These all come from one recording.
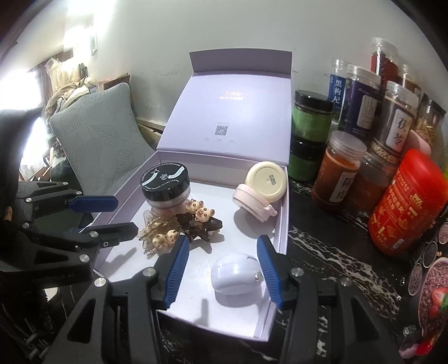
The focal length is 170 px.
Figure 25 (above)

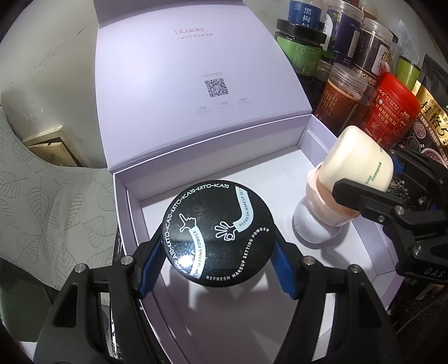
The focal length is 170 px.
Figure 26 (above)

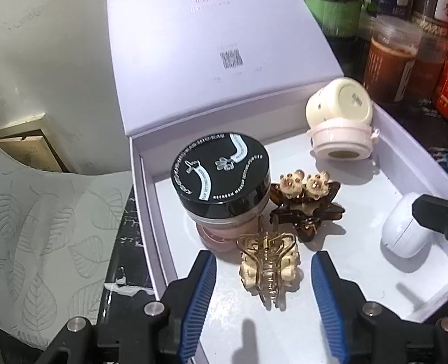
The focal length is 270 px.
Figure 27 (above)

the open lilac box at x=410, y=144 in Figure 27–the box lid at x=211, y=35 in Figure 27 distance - 21.7 centimeters.
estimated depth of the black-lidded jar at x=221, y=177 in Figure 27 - 17.5 centimeters.
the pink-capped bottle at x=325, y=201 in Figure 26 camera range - 11.3 centimeters.
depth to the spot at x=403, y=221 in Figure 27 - 15.7 centimeters.
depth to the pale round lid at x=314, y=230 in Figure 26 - 12.9 centimeters.
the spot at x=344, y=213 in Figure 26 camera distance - 10.5 centimeters.
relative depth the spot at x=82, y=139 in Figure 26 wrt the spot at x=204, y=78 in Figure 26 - 32.4 centimeters.
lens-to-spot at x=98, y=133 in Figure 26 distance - 45.4 centimeters.
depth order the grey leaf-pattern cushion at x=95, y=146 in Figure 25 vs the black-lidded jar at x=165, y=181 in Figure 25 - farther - The grey leaf-pattern cushion.
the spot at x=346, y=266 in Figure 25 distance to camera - 17.8 centimeters.
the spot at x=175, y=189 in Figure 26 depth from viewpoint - 18.0 centimeters.
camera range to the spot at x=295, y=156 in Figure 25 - 27.8 centimeters.
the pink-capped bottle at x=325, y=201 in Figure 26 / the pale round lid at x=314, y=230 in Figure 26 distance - 3.2 centimeters.
